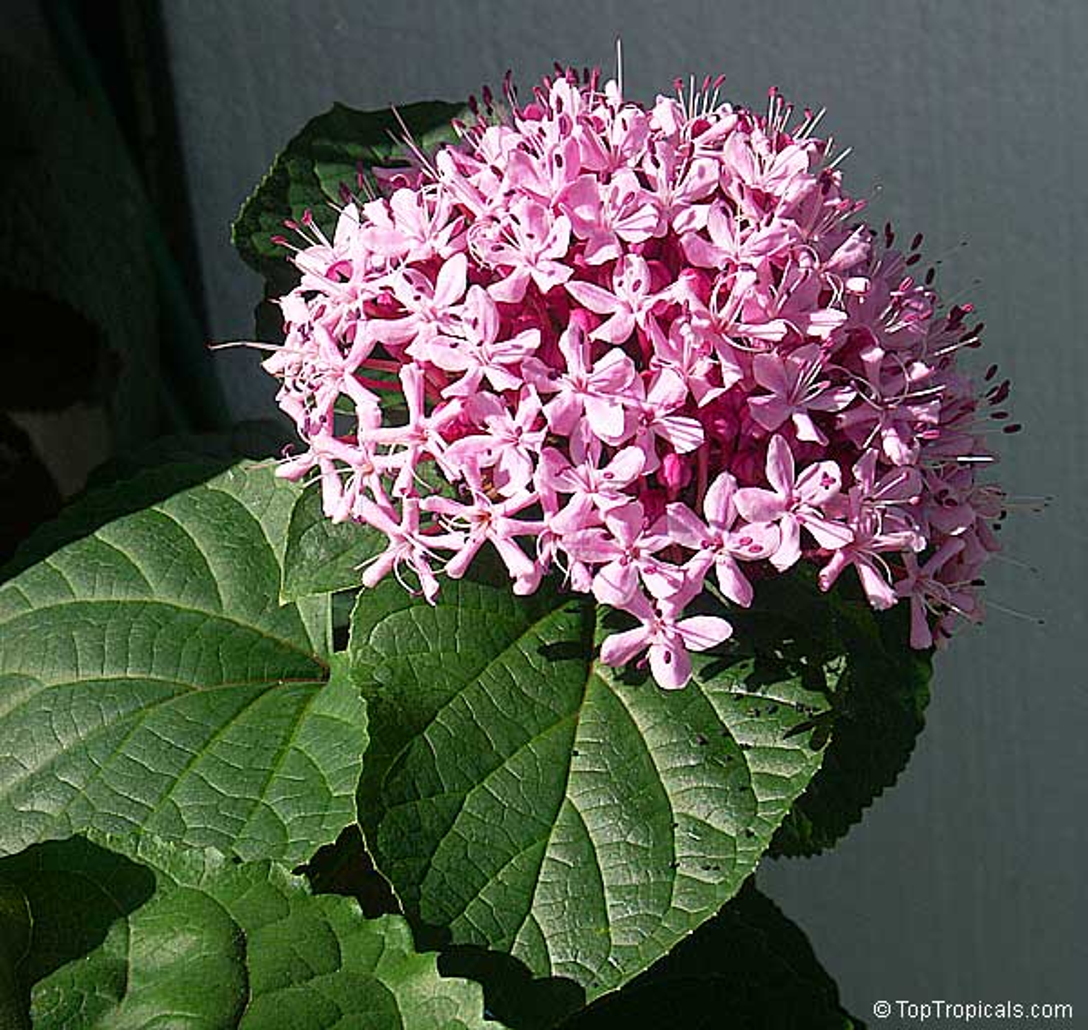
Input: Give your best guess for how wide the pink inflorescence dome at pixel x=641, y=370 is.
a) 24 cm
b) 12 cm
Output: b
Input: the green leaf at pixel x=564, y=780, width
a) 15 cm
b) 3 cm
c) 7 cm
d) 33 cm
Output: c
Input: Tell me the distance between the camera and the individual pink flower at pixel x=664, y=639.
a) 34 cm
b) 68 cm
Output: a
